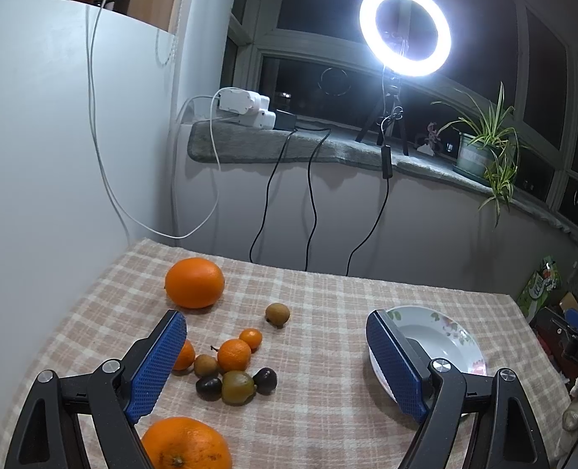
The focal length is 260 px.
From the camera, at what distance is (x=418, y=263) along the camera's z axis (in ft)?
2.041

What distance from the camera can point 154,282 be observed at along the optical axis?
0.334 m

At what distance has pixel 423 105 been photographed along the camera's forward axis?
3.503 ft

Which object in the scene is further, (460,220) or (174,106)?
(460,220)

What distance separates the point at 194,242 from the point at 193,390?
1.484 ft

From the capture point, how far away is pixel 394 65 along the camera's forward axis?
492mm

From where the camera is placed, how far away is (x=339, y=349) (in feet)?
0.957

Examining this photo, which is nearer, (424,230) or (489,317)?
(489,317)

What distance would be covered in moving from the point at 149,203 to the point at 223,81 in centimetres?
79.1

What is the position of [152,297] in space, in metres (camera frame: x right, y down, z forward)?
(-0.185, 0.085, 0.308)

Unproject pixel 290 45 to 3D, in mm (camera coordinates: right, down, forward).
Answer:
(20, -888, 974)

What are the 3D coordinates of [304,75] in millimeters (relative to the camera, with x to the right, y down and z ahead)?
(84, -779, 1096)

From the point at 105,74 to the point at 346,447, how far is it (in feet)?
1.705

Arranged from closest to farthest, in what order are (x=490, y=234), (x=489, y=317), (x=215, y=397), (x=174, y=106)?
(x=215, y=397), (x=489, y=317), (x=174, y=106), (x=490, y=234)

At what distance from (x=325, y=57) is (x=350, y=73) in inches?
6.08

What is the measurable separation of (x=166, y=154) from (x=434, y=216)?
0.630 metres

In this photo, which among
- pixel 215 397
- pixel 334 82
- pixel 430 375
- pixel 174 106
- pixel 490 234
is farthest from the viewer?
pixel 334 82

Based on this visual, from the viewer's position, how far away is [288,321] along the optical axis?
1.055ft

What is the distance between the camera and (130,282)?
321 millimetres

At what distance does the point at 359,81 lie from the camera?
1.088 m

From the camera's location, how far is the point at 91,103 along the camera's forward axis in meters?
0.228

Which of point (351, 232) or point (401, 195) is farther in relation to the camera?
point (351, 232)

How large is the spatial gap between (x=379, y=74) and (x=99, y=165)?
122.7 centimetres
